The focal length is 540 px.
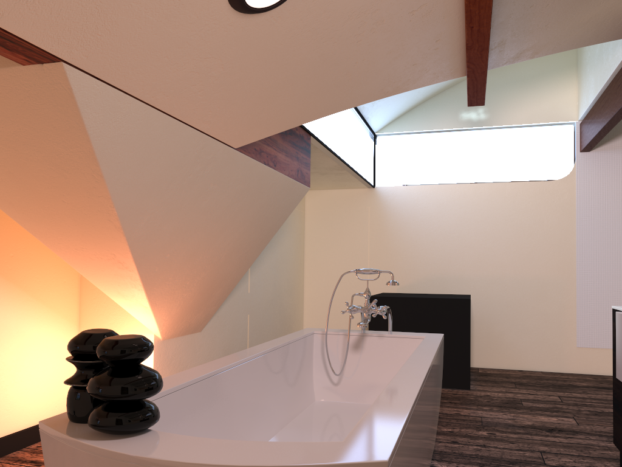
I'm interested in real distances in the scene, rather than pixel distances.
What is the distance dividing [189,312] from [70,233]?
4.04 ft

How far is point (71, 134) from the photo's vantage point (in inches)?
66.7

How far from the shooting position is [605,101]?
4.35 meters

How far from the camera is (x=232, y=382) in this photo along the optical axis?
78.9 inches

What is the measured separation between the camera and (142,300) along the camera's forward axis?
282cm

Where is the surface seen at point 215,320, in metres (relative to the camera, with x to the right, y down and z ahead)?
(-0.71, 0.49, 4.04)

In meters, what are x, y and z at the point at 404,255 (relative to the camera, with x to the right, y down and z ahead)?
(1.01, 0.00, 5.83)

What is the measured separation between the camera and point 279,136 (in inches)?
120

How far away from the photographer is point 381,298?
4.77 meters

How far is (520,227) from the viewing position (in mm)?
5502

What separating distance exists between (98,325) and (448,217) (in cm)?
374

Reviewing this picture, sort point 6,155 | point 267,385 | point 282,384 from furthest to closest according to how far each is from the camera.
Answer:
point 282,384, point 267,385, point 6,155

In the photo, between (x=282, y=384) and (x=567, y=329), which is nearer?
(x=282, y=384)

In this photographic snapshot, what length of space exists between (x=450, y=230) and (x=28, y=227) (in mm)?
4341

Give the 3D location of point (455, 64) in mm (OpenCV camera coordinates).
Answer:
(737, -970, 2737)

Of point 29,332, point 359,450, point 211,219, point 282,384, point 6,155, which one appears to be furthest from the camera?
point 29,332

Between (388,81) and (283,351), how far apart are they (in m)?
1.39

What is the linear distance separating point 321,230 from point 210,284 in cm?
290

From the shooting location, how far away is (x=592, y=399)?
4.27 m

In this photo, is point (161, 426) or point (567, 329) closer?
point (161, 426)

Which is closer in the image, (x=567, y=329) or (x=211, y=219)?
(x=211, y=219)

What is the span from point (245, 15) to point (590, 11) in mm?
2070

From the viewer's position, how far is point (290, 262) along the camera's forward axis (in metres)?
5.69
